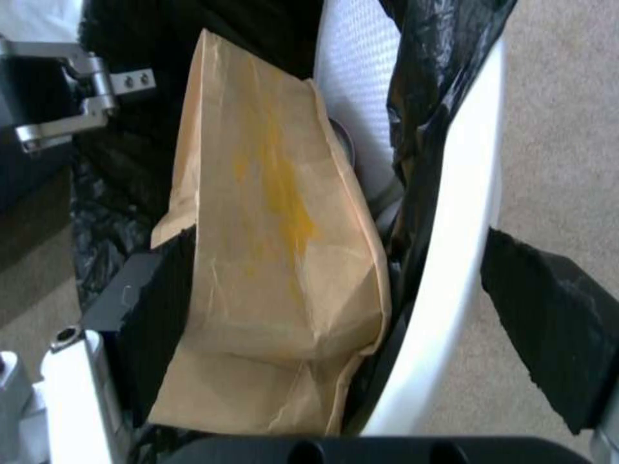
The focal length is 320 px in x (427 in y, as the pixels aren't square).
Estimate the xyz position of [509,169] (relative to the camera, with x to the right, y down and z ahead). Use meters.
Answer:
(0.339, -0.077, 0.533)

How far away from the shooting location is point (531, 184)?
514 millimetres

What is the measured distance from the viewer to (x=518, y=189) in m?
0.517

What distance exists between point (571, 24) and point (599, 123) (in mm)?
187

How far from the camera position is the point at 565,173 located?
50.9 cm

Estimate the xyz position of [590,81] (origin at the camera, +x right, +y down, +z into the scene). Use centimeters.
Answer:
(49.9, -19.8, 55.7)

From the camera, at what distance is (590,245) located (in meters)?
0.461

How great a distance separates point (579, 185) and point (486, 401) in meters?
0.306

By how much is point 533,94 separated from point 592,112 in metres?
0.089

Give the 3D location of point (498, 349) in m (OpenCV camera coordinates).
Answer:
(0.267, 0.127, 0.441)

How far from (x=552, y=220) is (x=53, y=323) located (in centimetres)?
94.1

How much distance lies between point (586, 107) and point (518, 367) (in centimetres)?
37.3

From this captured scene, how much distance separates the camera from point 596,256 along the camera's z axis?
45.4 centimetres

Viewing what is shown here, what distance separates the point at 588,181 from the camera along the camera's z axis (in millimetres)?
496

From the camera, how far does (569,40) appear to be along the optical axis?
59.8cm

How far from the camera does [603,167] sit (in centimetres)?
49.9

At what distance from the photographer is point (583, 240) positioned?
1.530 ft
